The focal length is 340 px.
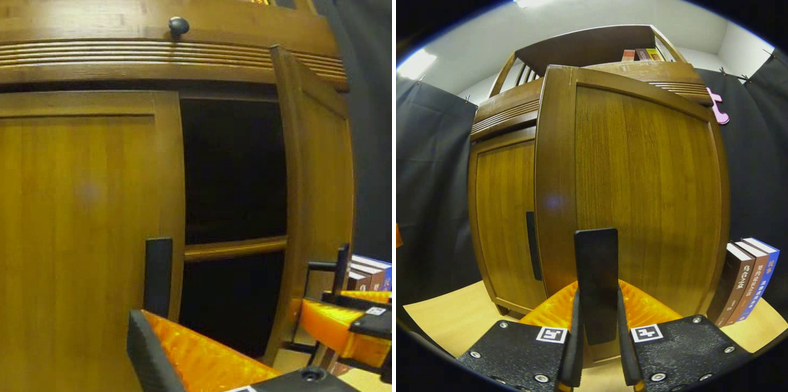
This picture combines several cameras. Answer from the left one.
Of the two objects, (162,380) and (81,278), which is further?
(81,278)

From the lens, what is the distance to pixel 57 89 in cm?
37.0

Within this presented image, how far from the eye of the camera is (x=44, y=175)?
0.360 m

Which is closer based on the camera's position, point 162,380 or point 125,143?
point 162,380

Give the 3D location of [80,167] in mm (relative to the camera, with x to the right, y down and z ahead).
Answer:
(-133, -38, 375)

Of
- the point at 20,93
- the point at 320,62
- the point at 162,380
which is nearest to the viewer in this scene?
the point at 162,380

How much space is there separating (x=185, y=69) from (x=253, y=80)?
0.316 ft

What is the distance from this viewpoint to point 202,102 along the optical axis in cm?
45.8

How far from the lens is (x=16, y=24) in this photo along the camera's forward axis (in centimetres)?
33.5

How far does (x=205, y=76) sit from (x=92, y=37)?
0.507 ft

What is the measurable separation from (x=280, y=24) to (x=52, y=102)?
0.373 meters

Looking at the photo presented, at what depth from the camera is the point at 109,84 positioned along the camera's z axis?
386mm

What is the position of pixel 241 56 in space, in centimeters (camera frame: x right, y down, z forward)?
(7.8, -20.7, 43.2)

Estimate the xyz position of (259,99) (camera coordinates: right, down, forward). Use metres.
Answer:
(0.099, -0.147, 0.465)

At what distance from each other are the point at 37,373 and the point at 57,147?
1.142ft

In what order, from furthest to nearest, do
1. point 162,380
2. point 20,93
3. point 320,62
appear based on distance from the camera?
point 320,62 > point 20,93 > point 162,380

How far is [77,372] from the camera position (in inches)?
15.18

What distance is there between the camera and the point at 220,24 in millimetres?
424

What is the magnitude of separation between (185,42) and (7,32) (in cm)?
23.4

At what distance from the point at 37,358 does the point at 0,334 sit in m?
0.064

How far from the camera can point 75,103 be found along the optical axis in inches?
14.57

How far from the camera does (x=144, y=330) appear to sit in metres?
0.141
